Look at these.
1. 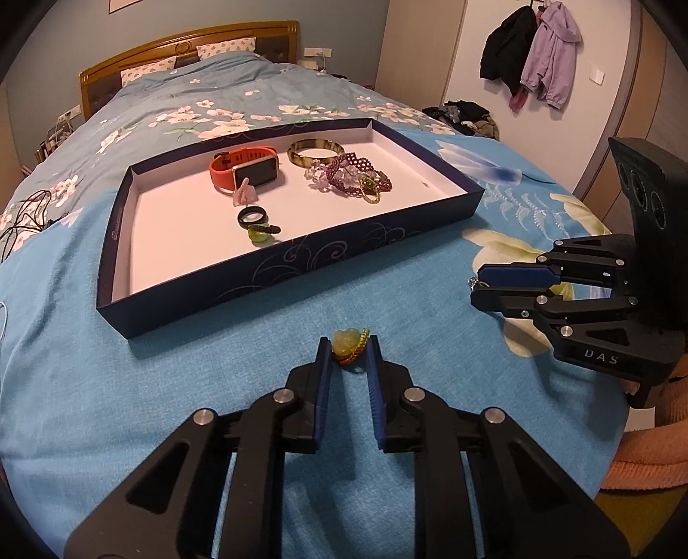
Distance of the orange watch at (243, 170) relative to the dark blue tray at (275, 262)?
4.2 inches.

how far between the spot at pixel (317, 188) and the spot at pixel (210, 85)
54.1 inches.

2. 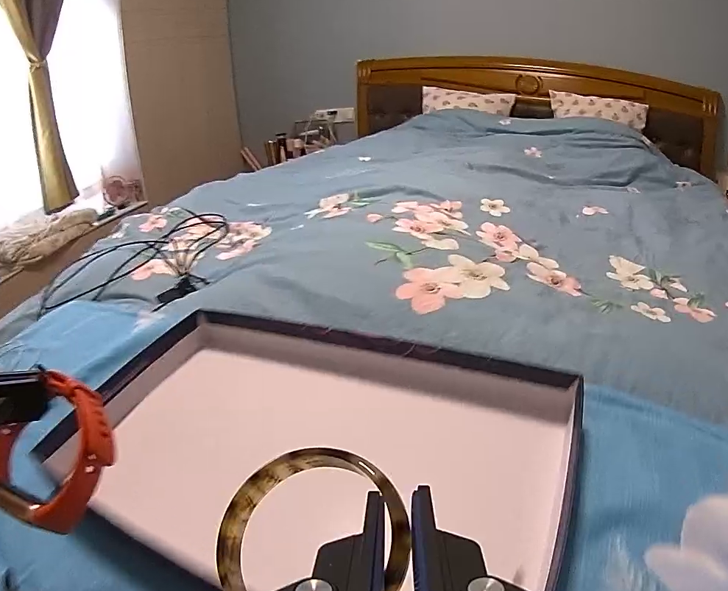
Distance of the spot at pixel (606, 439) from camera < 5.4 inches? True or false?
False.

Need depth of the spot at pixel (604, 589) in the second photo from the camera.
5.8 inches.

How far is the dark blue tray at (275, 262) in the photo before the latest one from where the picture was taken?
5.5 inches.

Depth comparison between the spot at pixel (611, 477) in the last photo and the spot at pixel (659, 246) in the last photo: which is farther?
The spot at pixel (659, 246) in the last photo.

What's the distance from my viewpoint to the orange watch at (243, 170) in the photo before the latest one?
7.6 inches.

